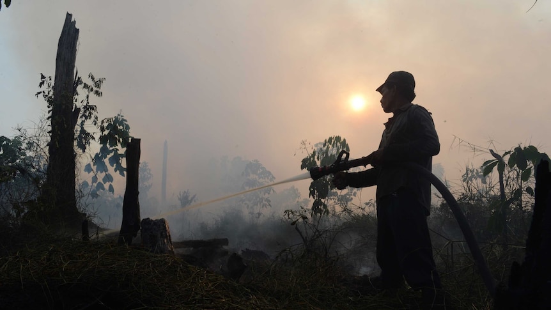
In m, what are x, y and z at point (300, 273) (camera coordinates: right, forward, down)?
(0.26, 3.66, 1.22)

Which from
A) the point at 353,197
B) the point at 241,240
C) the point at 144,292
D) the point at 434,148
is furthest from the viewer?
the point at 353,197

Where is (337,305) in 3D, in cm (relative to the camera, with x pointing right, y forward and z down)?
(54, 310, 130)

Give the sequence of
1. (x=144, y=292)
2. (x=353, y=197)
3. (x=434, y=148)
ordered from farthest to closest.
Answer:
(x=353, y=197)
(x=434, y=148)
(x=144, y=292)

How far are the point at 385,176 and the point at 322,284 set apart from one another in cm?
122

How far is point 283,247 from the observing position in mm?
8922

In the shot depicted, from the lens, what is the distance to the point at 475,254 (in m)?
2.73

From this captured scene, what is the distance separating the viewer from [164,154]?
2716 cm

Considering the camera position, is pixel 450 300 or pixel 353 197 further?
pixel 353 197

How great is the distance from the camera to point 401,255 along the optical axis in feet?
9.81

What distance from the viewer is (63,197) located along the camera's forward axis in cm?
641

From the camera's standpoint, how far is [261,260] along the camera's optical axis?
5.79m

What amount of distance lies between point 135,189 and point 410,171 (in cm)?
354

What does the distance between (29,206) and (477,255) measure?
6.15m

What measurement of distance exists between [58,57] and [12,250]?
420cm

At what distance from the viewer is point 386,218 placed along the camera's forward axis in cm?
330

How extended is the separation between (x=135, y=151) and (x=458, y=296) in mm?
4259

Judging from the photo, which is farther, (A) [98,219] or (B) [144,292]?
(A) [98,219]

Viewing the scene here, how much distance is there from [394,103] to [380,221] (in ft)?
3.86

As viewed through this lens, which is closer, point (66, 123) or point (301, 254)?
point (301, 254)

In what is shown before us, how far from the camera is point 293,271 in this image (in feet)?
12.1

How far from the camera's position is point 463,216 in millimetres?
2875

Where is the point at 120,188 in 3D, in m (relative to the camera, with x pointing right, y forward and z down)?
(-9.55, 22.00, 2.05)
